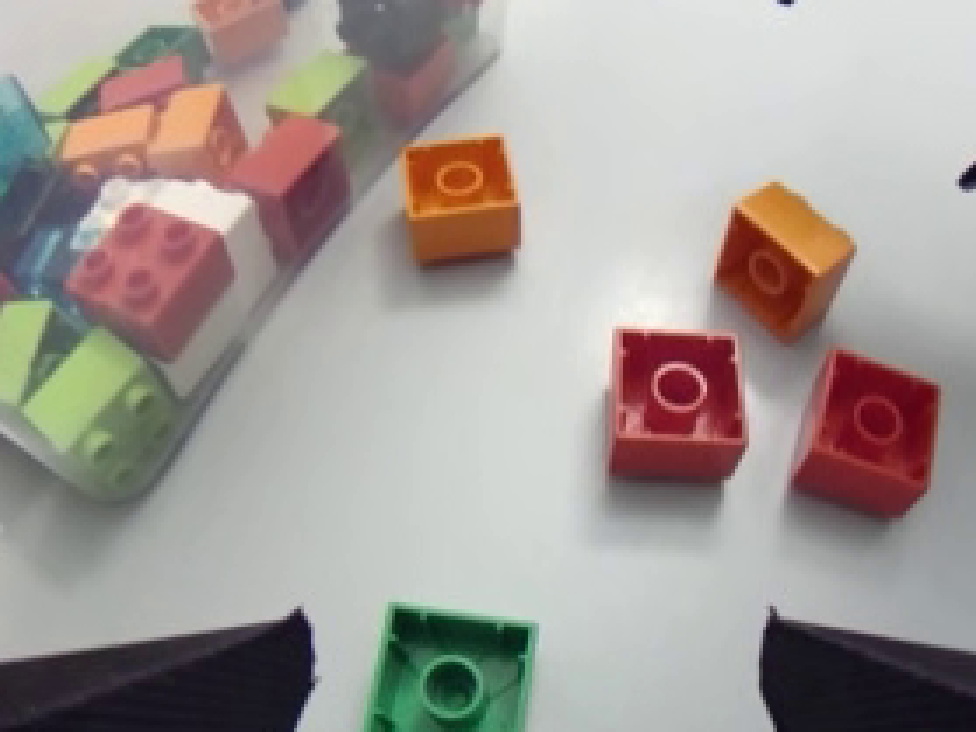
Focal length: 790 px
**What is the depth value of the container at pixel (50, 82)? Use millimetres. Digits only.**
111

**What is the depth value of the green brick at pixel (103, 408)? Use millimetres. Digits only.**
170

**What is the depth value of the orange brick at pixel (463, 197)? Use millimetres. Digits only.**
220

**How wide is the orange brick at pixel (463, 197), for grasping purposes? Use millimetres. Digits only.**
32

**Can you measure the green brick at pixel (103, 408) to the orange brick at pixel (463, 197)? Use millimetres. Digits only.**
115

